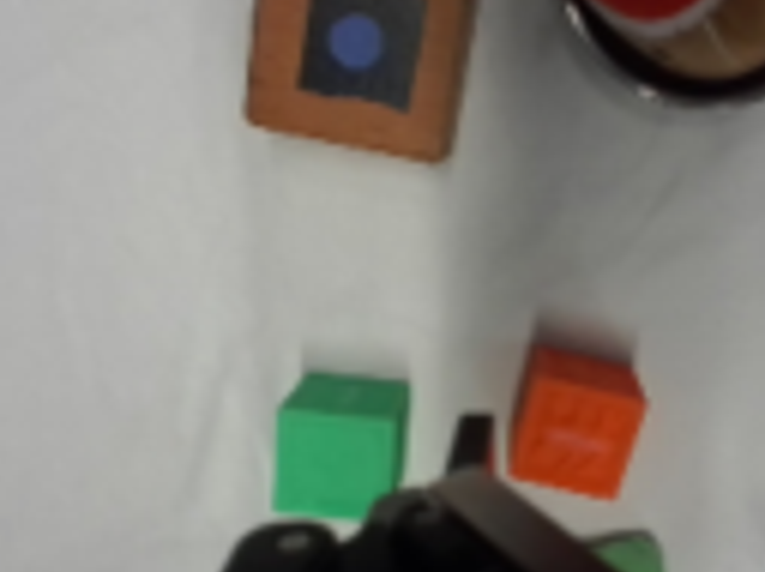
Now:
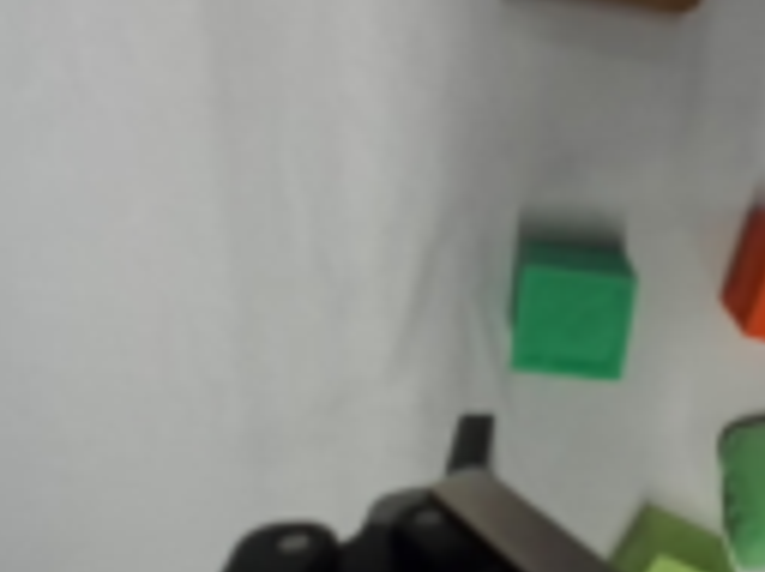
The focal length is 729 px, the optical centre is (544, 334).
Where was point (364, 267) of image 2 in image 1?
[146, 402]
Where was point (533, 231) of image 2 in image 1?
[315, 367]
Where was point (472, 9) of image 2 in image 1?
[241, 156]
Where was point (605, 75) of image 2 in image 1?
[377, 218]
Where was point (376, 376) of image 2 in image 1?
[164, 510]
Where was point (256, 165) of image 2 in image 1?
[30, 303]
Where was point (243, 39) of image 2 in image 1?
[13, 183]
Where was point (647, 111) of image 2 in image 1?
[421, 251]
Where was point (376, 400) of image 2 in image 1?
[165, 534]
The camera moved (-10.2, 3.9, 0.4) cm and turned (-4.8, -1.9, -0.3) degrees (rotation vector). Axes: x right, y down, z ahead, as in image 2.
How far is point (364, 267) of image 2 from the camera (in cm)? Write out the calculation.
In image 1: (146, 402)
Lens distortion: small
With the camera's turn undone = (146, 402) rotated by (4.8, 1.9, 0.3) degrees = (178, 338)
Disparity in x = 178 - 364 = -186 px
Pixels from centre = 178 - 544 = -366 px
Depth = (focal length * move right - pixels from centre * move ahead) / disparity = (729 * (-10.2) - (-366) * 0.4) / (-186) = (-7435.8 - (-146.4)) / (-186) = -7289.4 / (-186) = 39.2 cm
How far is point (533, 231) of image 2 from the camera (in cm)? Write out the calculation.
In image 1: (315, 367)
Lens distortion: small
With the camera's turn undone = (315, 367) rotated by (4.8, 1.9, 0.3) degrees = (341, 305)
Disparity in x = 341 - 533 = -192 px
Pixels from centre = 341 - 544 = -203 px
Depth = (focal length * move right - pixels from centre * move ahead) / disparity = (729 * (-10.2) - (-203) * 0.4) / (-192) = (-7435.8 - (-81.2)) / (-192) = -7354.6 / (-192) = 38.3 cm
